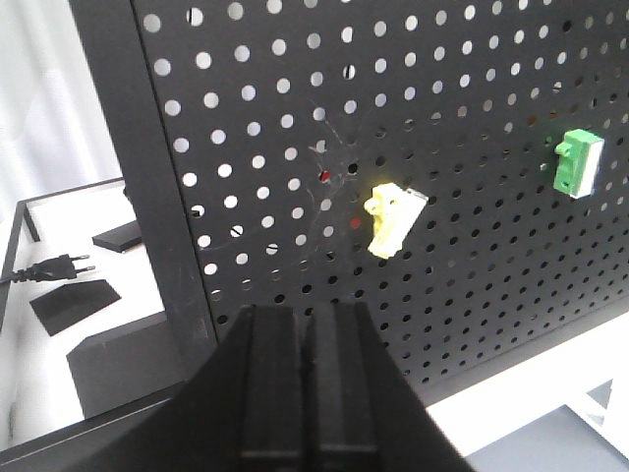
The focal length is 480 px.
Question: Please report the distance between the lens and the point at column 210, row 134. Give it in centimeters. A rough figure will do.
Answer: About 21 cm.

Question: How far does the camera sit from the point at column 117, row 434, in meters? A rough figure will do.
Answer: About 0.29 m.

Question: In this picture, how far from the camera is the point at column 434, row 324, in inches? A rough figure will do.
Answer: About 12 in.

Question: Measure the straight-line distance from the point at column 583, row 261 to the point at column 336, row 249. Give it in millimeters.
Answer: About 205 mm.

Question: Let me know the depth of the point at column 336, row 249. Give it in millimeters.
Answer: About 259 mm.

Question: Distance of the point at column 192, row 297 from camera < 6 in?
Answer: No.

